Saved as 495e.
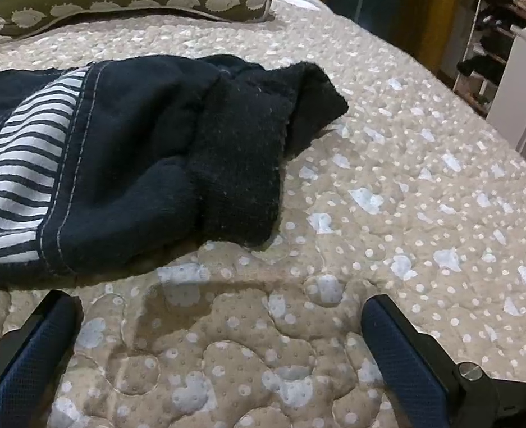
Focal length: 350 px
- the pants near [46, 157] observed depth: 9.8 centimetres
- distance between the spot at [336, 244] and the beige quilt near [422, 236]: 4.5 centimetres
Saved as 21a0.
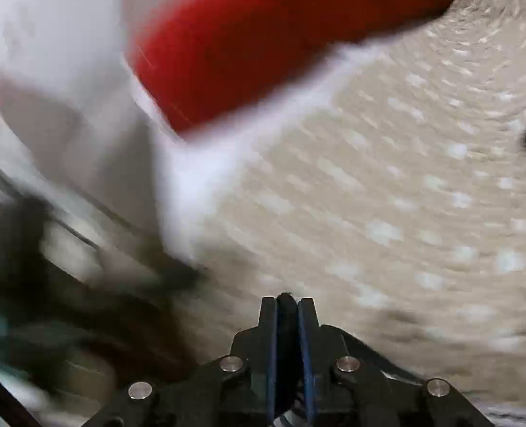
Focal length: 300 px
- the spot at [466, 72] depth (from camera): 24.8 centimetres
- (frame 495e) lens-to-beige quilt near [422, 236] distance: 14.5 centimetres
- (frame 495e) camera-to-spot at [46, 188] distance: 9.6 centimetres
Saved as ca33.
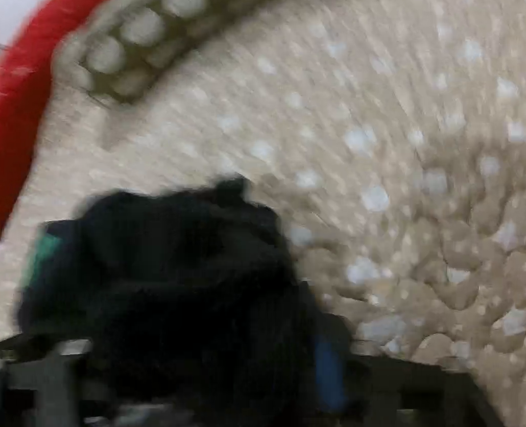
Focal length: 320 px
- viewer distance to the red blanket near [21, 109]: 38.6 centimetres
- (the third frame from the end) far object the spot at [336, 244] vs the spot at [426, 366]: The spot at [336, 244]
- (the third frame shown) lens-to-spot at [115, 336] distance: 7.8 centimetres
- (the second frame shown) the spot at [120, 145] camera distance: 115.3 centimetres
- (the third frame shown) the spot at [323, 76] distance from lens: 17.9 centimetres
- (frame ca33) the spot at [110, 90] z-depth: 27.8 centimetres
